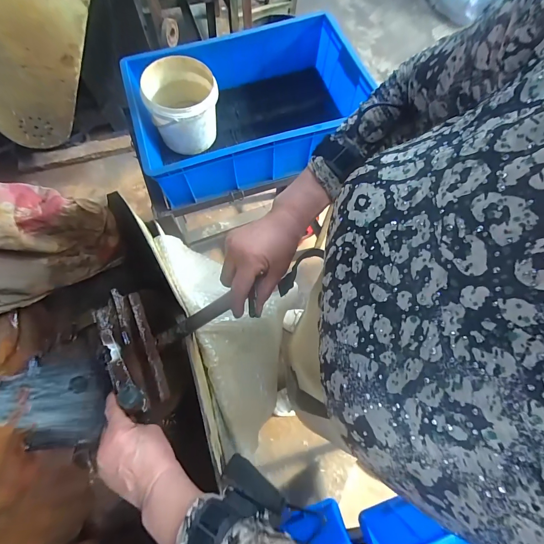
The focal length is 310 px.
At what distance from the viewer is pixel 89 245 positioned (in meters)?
0.534

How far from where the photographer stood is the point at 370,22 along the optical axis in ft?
6.840

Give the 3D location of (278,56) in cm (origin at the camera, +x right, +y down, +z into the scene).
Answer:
(1.7, -58.8, 79.1)

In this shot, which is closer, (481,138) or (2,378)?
(481,138)

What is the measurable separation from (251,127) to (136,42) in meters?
0.728

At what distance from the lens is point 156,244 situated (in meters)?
0.554

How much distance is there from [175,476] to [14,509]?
0.198 meters

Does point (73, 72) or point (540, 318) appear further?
point (73, 72)

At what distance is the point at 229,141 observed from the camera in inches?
31.17

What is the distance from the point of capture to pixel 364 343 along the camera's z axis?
196 millimetres

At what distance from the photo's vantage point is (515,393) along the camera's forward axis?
5.53 inches

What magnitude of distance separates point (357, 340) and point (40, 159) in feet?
5.681

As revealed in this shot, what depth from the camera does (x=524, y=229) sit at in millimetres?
152

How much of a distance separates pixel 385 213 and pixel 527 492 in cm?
15.5

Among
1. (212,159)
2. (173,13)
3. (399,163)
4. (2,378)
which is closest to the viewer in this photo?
(399,163)

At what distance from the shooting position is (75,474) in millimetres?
478

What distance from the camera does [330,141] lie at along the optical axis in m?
0.362

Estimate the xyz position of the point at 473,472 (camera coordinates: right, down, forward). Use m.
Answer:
(0.093, 0.092, 0.153)

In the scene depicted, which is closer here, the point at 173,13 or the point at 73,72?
the point at 73,72

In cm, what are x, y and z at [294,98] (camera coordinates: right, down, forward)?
(6.2, -49.9, 84.5)

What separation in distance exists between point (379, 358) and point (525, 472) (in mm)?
73

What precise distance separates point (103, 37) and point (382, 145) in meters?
1.211

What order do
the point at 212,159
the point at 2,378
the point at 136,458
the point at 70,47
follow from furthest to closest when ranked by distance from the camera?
the point at 70,47
the point at 212,159
the point at 2,378
the point at 136,458
